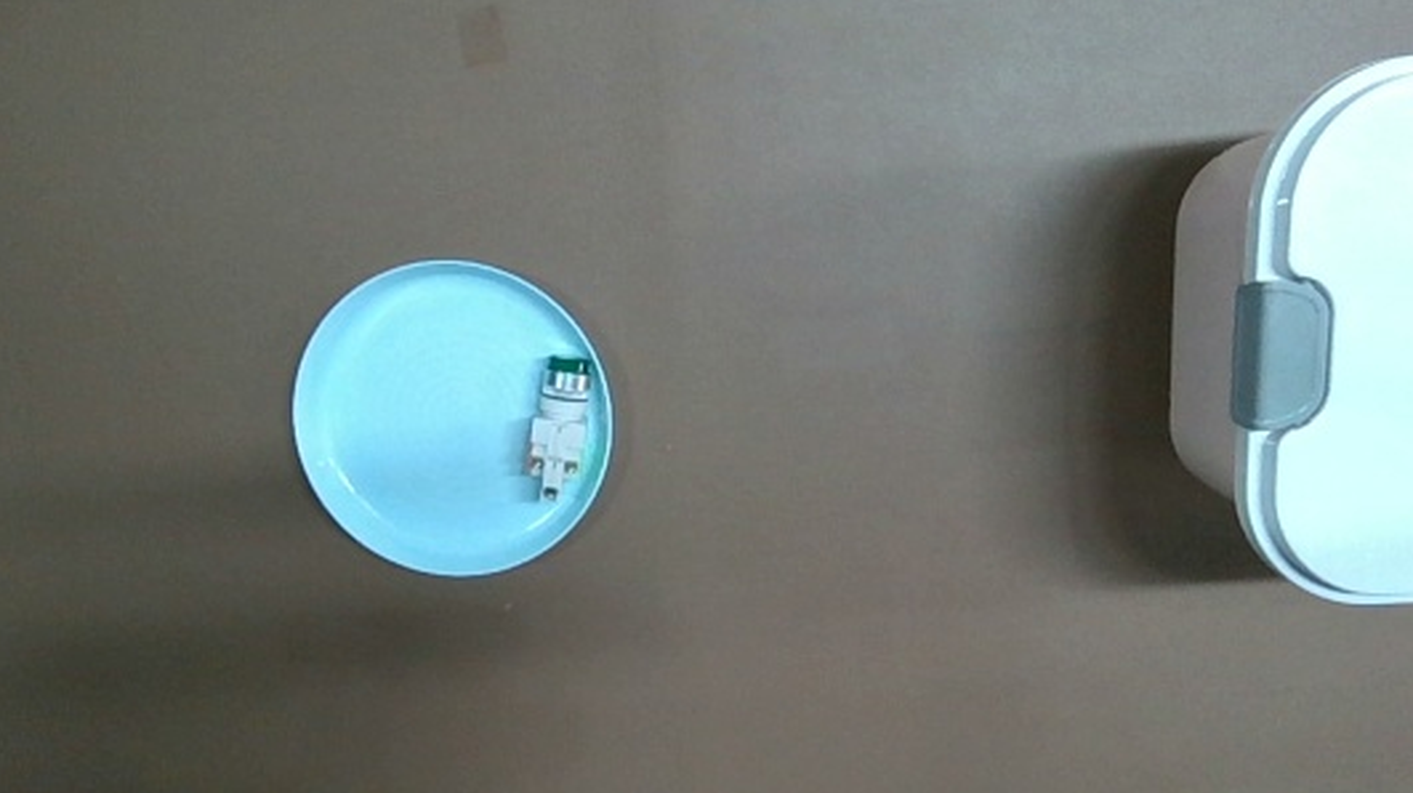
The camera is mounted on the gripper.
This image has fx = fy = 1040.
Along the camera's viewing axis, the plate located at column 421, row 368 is 60.3 cm out.
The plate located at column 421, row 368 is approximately 18.5 cm in width.
